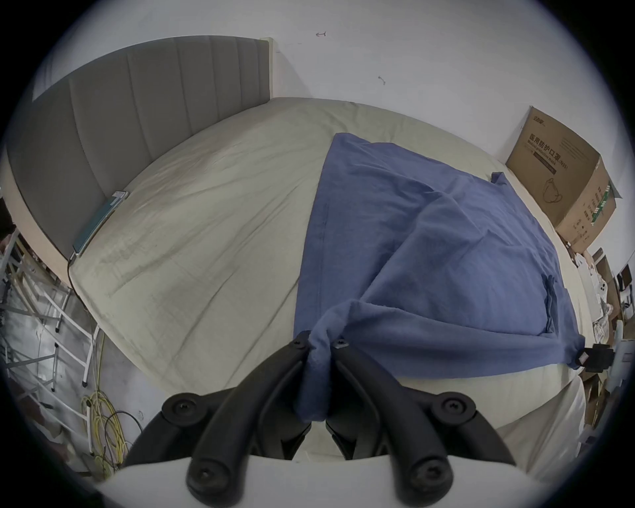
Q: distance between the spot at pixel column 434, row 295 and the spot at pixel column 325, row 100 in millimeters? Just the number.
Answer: 1015
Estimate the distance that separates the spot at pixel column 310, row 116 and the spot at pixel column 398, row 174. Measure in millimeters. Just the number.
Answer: 414
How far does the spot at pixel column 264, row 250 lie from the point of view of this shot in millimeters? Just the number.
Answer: 178
